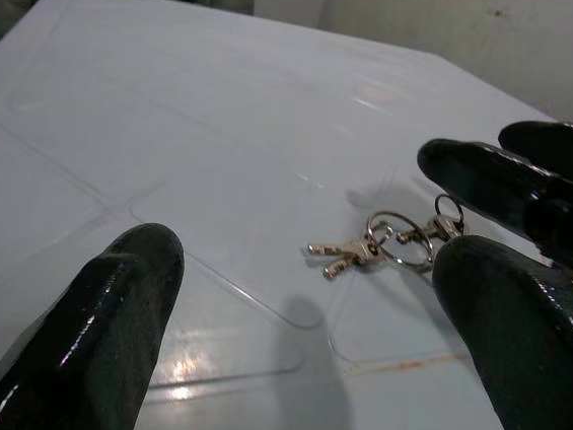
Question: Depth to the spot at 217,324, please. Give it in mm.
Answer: 149 millimetres

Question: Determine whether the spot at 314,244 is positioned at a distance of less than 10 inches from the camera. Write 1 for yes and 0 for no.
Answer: 1

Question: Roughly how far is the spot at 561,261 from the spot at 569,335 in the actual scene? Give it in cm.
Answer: 11.1 centimetres

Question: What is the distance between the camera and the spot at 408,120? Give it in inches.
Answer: 16.9 inches

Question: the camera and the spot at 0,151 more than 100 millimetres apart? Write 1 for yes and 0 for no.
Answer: 1

